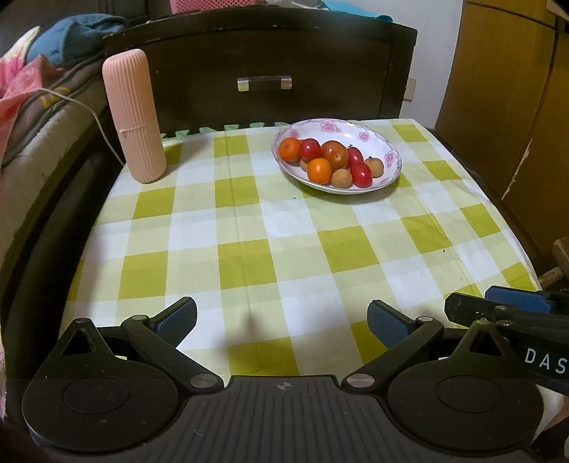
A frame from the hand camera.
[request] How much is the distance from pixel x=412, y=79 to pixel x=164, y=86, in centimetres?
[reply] That's roughly 85.4 centimetres.
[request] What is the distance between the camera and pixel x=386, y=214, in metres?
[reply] Approximately 0.323 metres.
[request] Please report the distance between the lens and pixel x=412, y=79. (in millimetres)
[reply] Maybe 768 millimetres.
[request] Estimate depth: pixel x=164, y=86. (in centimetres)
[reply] Approximately 37.2 centimetres.
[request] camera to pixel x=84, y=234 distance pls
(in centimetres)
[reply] Around 28.2 centimetres.
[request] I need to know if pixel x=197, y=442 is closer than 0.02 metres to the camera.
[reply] No
